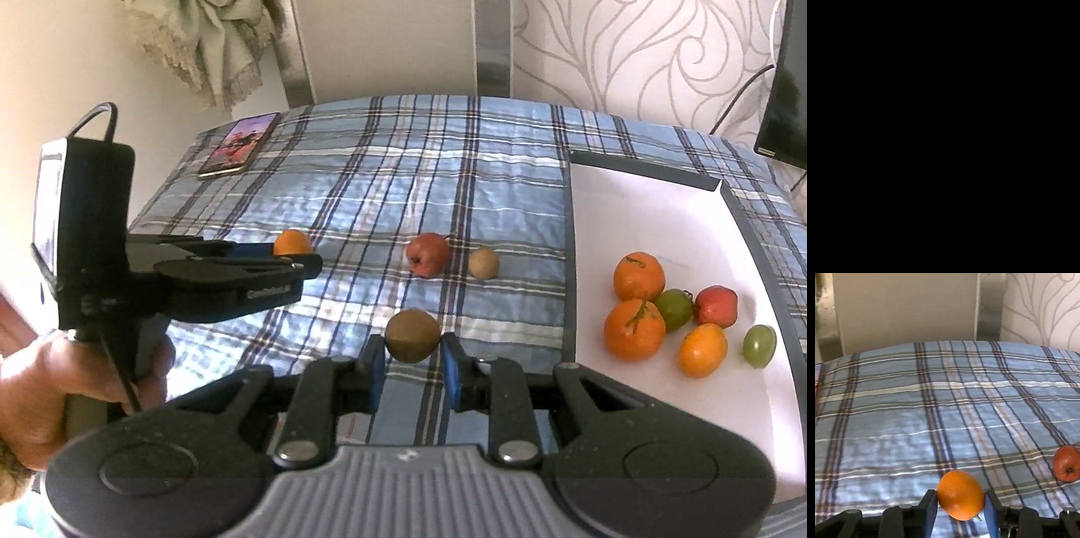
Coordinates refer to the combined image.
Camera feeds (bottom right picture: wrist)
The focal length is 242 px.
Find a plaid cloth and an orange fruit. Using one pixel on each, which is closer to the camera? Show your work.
Plaid cloth: at (897, 438), depth ≈ 23.3 cm
Orange fruit: at (961, 495), depth ≈ 14.1 cm
Compare the depths: 14.1 < 23.3
Closer: orange fruit
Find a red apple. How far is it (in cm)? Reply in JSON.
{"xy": [1068, 462], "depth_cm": 18.9}
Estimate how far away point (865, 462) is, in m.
0.20
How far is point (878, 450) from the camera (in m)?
0.22
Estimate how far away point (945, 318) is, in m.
0.44
